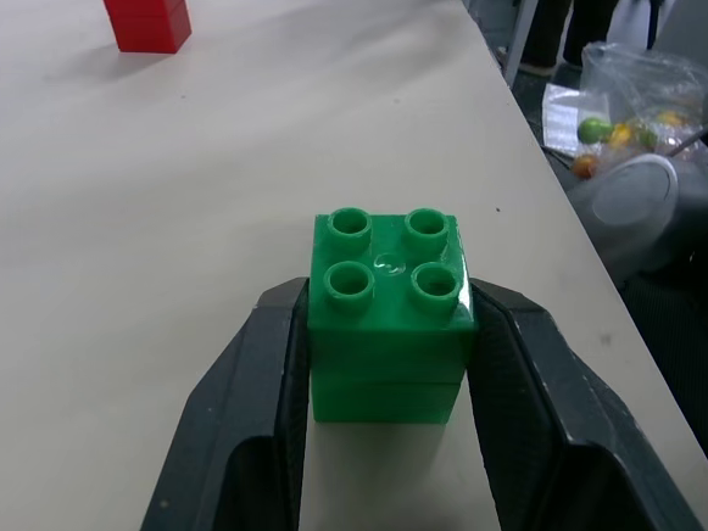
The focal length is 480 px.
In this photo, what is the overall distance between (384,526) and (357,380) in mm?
30

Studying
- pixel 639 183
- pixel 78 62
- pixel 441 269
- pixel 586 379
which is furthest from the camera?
pixel 639 183

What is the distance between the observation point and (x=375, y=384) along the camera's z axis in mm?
102

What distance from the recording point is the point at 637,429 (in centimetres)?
6.3

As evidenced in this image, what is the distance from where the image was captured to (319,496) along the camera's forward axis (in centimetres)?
9.9

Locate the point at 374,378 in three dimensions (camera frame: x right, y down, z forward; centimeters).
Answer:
(0.4, 2.3, 10.0)

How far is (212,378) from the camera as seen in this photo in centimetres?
6.7

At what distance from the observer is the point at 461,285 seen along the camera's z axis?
0.09 metres

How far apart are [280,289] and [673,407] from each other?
10.2 centimetres

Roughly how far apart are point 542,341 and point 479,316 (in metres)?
0.02

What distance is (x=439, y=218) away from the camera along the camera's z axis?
0.326ft

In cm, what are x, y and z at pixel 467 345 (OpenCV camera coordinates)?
(2.1, 1.5, 8.9)

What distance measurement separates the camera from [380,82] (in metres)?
0.24

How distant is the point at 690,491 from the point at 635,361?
0.109 feet

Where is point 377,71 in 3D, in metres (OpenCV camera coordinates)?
(0.012, -0.102, 0.251)

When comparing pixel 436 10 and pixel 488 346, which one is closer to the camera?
pixel 488 346

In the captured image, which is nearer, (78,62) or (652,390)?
(652,390)

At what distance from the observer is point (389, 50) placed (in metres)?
0.27

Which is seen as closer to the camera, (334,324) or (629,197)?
(334,324)

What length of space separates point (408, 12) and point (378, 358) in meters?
0.29

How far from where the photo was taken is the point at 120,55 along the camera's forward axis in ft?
0.85

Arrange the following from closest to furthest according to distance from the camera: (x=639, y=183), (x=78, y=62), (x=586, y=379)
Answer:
1. (x=586, y=379)
2. (x=78, y=62)
3. (x=639, y=183)

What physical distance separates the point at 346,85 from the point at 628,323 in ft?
0.55
